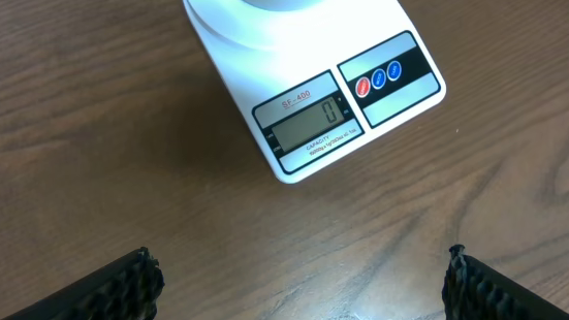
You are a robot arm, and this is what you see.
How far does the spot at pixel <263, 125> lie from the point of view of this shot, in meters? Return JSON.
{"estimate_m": 0.244}
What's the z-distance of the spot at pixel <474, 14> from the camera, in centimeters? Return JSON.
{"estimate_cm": 28.4}
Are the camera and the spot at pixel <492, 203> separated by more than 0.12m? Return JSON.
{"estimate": true}
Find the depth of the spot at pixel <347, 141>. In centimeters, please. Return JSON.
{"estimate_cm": 24.7}
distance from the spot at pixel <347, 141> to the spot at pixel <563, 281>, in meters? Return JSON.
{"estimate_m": 0.201}
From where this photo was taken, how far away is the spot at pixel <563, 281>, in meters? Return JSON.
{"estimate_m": 0.246}
